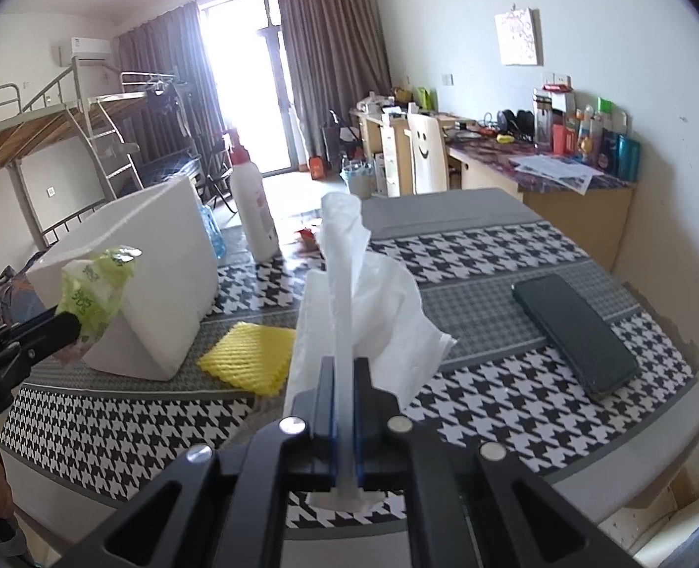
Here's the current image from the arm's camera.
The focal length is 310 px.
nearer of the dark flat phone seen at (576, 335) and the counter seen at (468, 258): dark flat phone
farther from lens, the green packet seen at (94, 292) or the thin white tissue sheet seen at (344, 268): green packet
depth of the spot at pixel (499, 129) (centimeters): 110.5
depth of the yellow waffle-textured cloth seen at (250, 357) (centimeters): 24.9
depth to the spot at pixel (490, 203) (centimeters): 51.7
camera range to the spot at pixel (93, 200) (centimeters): 228.5
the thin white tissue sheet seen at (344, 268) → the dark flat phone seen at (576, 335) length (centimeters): 25.8
